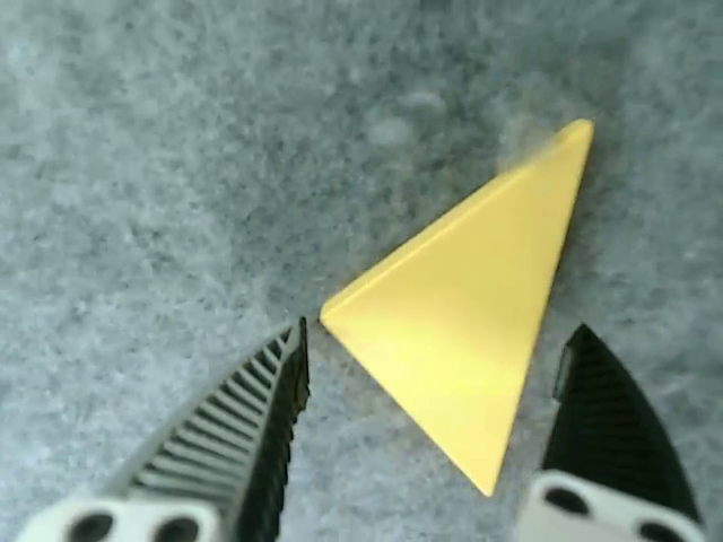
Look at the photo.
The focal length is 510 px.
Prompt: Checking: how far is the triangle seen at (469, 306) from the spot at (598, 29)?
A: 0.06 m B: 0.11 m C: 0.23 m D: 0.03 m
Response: A

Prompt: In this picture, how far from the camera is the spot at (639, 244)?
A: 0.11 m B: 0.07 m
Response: A

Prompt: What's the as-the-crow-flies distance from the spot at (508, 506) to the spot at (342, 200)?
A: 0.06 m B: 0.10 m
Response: B

